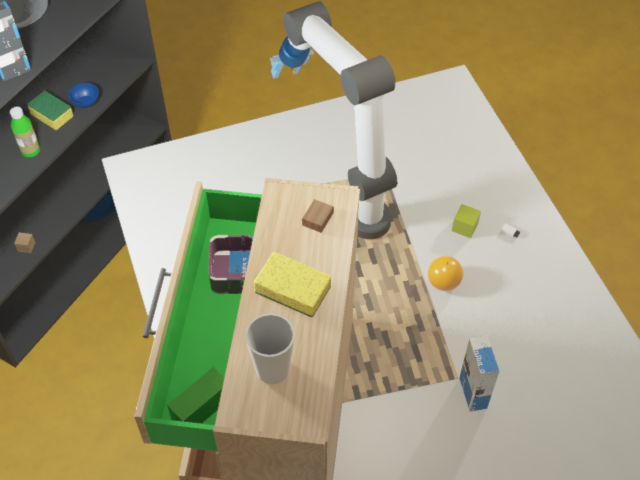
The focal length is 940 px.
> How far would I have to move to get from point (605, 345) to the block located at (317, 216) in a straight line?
~0.81 m
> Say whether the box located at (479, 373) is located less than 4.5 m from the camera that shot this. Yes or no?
yes
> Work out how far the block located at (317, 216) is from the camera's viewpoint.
~1.70 m
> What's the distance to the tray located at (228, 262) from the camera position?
~1.80 m
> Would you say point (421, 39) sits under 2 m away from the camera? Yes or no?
no
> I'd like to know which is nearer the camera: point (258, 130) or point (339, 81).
point (258, 130)
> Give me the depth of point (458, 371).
~2.07 m
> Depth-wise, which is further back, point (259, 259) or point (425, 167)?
point (425, 167)
